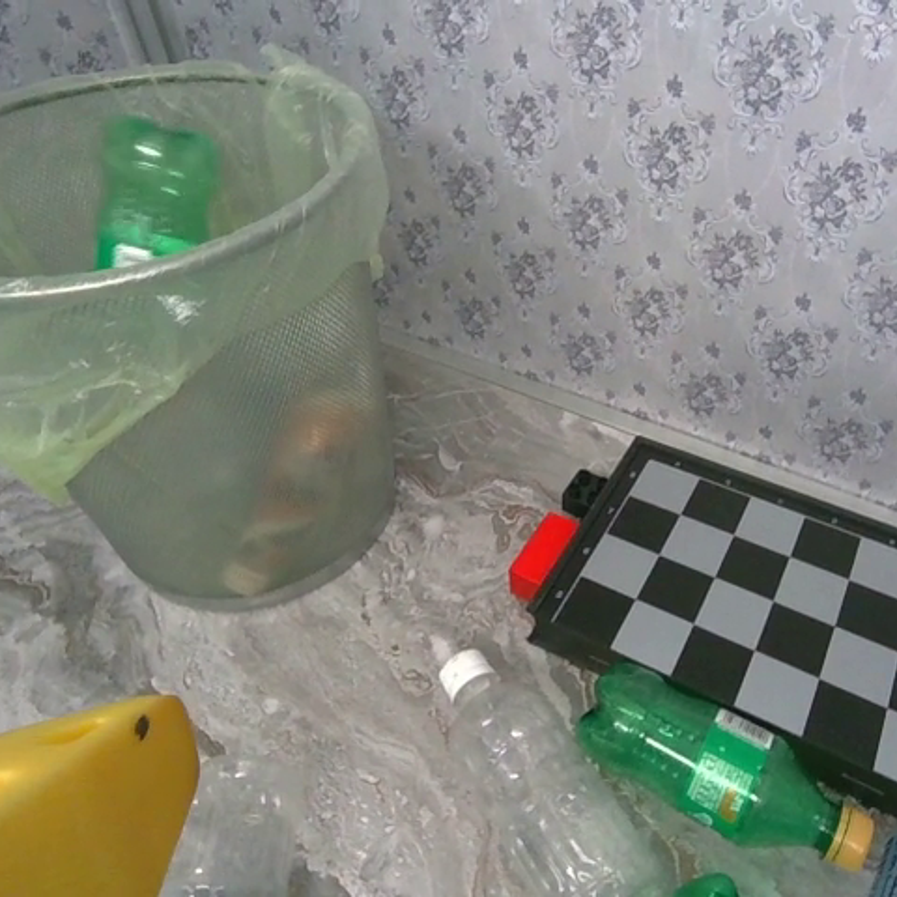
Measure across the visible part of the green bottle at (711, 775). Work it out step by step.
Real size ≈ 5.8 cm
Edge pixels: (689, 816), (743, 719)
Apparent size = √((743 - 689)² + (816 - 719)²) = 111 px
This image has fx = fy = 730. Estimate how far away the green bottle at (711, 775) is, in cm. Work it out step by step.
Distance from the camera = focal length · real size / apparent size = 730 · 5.8 / 111 = 38.1 cm
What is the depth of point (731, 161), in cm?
48.6
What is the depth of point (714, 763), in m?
0.38
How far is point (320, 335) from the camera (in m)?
0.40
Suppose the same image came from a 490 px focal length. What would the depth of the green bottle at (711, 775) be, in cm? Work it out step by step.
Distance from the camera = focal length · real size / apparent size = 490 · 5.8 / 111 = 25.6 cm
